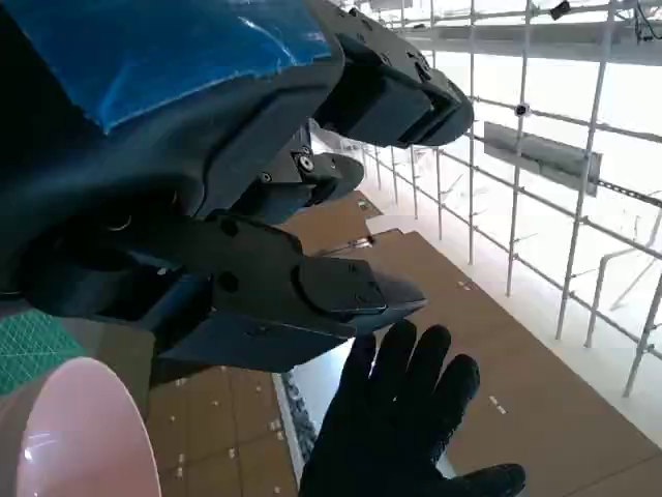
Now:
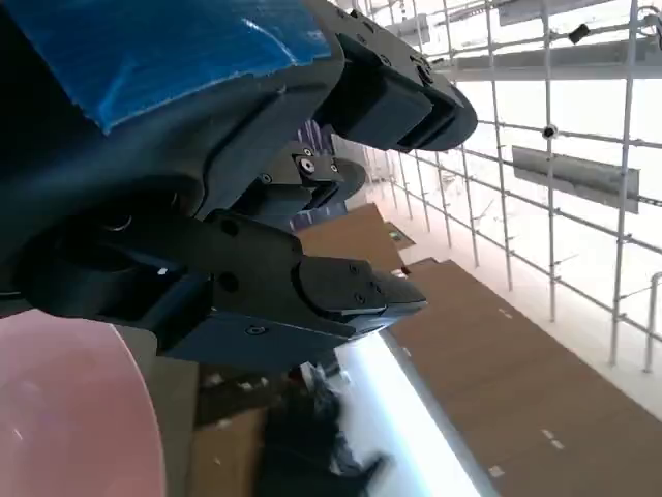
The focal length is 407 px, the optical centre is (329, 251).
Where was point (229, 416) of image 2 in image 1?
[186, 375]
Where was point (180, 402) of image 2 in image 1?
[136, 360]
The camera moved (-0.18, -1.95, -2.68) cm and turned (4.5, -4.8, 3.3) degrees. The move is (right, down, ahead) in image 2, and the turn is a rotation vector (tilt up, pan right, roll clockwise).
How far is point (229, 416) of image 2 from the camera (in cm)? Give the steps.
In image 1: (186, 375)
Lens distortion: small
With the camera's turn undone = (186, 375) rotated by (-4.5, 4.8, -3.3) degrees = (228, 414)
Shift in y = 414 - 416 = -2 px, too small to triangulate
Depth ≈ 294.3 cm
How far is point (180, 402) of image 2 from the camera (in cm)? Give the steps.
In image 1: (136, 360)
Lens distortion: small
With the camera's turn undone = (136, 360) rotated by (-4.5, 4.8, -3.3) degrees = (179, 401)
Shift in x = 179 - 180 = -1 px, too small to triangulate
Depth ≈ 290.1 cm
